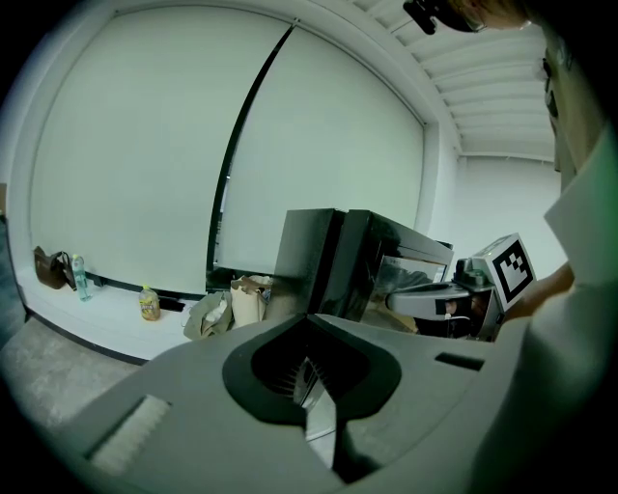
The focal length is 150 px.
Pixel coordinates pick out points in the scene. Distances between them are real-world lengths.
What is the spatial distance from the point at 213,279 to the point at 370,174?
1.313 meters

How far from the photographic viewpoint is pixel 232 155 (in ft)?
2.102

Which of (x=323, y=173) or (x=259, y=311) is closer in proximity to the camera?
(x=259, y=311)

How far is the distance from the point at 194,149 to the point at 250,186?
0.343 m

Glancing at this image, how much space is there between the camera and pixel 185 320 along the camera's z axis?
573 millimetres

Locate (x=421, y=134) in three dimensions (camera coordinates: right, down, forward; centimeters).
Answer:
(134.2, -129.3, 121.2)

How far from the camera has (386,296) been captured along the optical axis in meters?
0.180

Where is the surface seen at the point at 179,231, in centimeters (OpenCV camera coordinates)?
(-62.5, -6.2, 57.4)

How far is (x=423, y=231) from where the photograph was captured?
4.216 ft

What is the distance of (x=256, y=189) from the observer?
737 millimetres

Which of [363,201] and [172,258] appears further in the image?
[363,201]

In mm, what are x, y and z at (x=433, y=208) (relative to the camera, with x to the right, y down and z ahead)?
(1300, -364, 1218)

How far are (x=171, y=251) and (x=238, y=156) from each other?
597 millimetres

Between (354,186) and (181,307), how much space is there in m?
1.348

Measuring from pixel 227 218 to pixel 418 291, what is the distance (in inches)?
32.30

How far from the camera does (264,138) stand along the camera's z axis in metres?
0.680

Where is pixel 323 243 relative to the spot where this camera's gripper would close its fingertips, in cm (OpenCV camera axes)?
(1.6, -5.4, 10.1)

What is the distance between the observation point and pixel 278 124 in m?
0.686

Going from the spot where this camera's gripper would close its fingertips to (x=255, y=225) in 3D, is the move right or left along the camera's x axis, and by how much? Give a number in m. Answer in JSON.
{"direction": "left", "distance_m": 0.297}

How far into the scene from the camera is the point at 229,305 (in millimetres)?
666

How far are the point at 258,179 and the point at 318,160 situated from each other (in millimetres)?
385

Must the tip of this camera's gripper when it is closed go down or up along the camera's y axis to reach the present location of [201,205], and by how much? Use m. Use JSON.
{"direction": "up", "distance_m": 0.241}

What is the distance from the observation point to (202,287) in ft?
2.235

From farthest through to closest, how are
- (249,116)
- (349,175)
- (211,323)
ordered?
(349,175) > (249,116) > (211,323)

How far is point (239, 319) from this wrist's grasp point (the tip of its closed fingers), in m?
0.738

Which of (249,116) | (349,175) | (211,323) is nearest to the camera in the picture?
(211,323)
